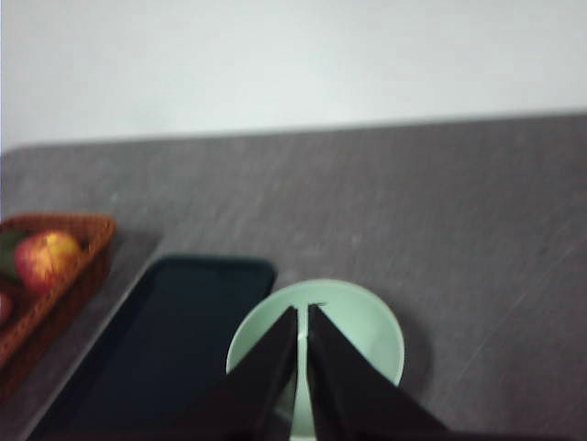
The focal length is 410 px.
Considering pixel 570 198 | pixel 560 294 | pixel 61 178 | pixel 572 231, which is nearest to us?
pixel 560 294

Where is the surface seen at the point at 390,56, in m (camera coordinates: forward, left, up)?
(0.607, -0.130, 0.237)

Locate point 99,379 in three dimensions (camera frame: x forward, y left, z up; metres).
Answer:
(0.395, 0.191, -0.152)

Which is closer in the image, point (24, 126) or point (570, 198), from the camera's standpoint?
point (570, 198)

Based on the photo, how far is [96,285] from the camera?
494 mm

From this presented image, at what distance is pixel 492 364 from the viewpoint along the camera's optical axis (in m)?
0.338

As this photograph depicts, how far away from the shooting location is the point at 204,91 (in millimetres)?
726

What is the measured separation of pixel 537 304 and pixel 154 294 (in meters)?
0.389

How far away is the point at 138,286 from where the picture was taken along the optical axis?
1.576ft

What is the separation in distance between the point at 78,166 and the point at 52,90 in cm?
16.7

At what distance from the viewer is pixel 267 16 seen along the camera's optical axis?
2.027 feet

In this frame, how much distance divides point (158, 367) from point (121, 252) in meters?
0.211

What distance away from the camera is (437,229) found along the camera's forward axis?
0.467 meters

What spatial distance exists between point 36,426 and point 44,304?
11.0 centimetres

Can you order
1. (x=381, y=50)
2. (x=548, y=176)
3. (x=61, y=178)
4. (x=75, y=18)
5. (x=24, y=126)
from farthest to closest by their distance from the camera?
(x=24, y=126), (x=61, y=178), (x=75, y=18), (x=381, y=50), (x=548, y=176)

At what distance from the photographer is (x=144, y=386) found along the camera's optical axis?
37.9cm

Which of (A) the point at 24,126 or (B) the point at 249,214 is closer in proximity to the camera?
(B) the point at 249,214

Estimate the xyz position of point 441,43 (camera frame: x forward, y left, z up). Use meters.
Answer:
(0.579, -0.195, 0.244)

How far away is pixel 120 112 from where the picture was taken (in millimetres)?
801

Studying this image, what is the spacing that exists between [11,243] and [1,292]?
6.8cm

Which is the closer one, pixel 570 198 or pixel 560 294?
pixel 560 294

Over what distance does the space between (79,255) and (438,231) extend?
40.9cm

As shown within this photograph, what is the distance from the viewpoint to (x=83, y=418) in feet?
1.205
